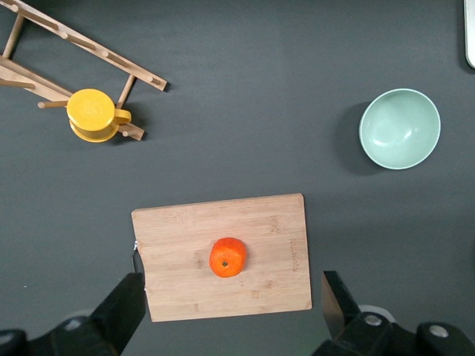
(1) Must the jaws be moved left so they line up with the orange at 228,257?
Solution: yes
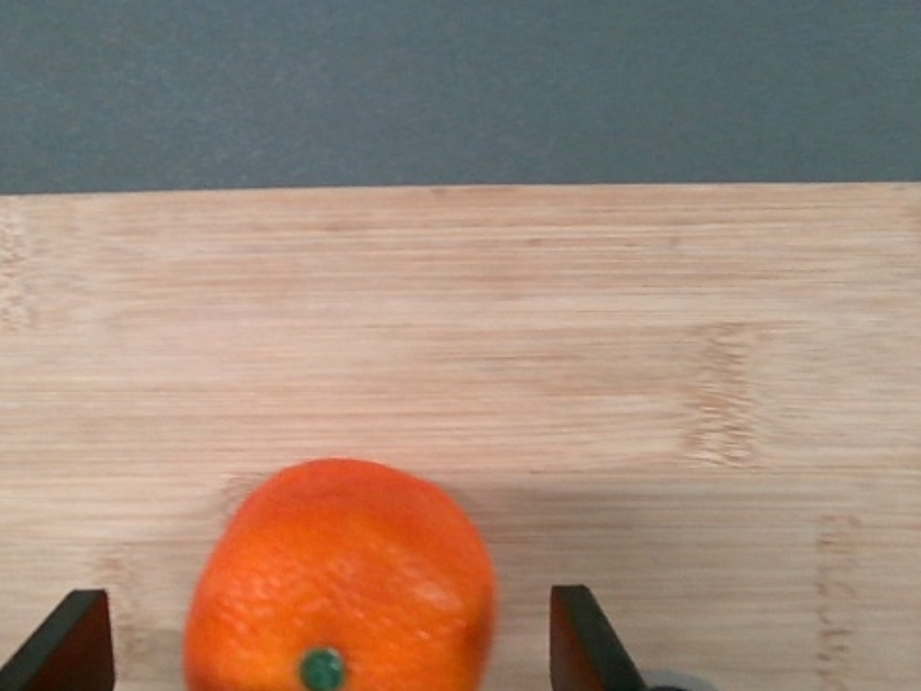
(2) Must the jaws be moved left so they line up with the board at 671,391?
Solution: no
